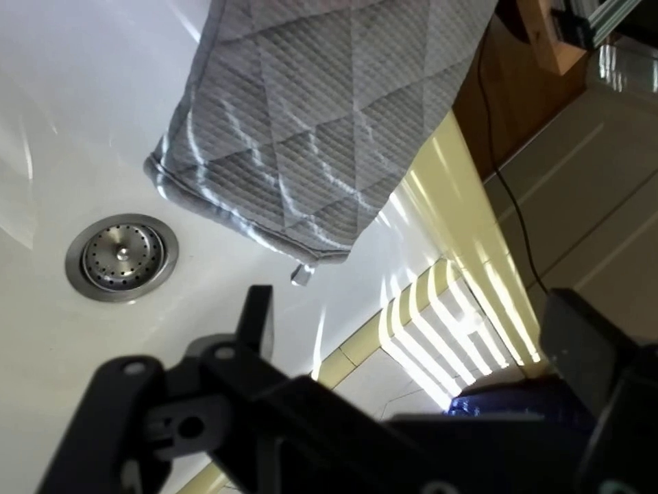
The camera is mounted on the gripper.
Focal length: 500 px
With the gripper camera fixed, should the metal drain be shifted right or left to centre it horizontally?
right
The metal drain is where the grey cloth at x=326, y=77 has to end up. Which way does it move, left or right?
left
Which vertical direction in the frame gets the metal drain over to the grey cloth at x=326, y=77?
up
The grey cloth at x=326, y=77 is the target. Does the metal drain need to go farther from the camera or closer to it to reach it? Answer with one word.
closer
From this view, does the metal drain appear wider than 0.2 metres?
No
